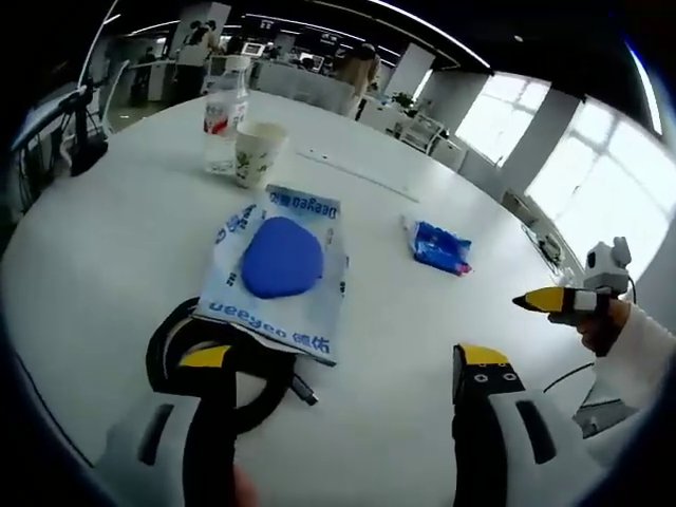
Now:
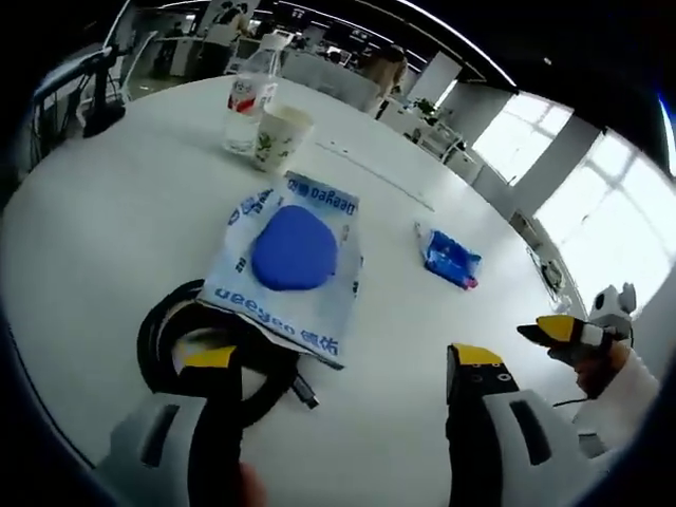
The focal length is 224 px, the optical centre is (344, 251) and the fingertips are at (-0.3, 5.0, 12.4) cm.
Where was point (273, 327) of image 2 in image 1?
[264, 332]
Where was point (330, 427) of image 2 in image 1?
[332, 423]
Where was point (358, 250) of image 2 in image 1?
[343, 251]
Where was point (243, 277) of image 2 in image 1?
[234, 290]
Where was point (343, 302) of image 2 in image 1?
[332, 303]
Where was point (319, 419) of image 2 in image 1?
[320, 418]
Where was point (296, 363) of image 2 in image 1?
[293, 365]
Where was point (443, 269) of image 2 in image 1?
[433, 259]
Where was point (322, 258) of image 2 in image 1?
[308, 263]
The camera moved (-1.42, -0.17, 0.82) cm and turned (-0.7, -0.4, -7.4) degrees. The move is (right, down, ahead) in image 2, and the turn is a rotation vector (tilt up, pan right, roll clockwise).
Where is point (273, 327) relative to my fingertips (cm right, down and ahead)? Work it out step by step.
In image 1: (264, 332)
Lens distortion: too large to triangulate
Depth ≈ 12.2 cm
Right of the camera ≈ -4.2 cm
Down from the camera ≈ 4.5 cm
From the fingertips = (right, down, depth) - fingertips = (-4.2, 4.5, 12.2) - (-0.3, 5.0, 12.4) = (-3.9, -0.5, -0.2) cm
Is that point where the fingertips would close? maybe
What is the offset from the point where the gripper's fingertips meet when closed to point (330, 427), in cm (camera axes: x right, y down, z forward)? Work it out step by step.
In image 1: (332, 423)
Lens distortion: too large to triangulate
Depth ≈ 12.9 cm
Right of the camera ≈ -1.1 cm
Down from the camera ≈ 13.2 cm
From the fingertips = (right, down, depth) - fingertips = (-1.1, 13.2, 12.9) - (-0.3, 5.0, 12.4) = (-0.8, 8.2, 0.5) cm
Is that point where the fingertips would close? no
